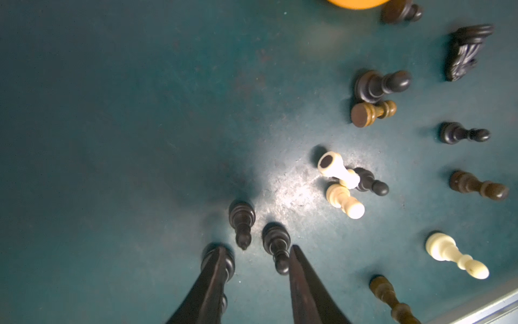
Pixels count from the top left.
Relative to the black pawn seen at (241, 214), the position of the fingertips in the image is lower.
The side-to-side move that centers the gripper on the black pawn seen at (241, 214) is 1.0 centimeters left.
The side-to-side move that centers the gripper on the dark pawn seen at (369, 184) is 7.9 centimeters right.
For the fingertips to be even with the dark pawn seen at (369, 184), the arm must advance 4.4 centimeters.
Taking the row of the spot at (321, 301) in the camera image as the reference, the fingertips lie above it.
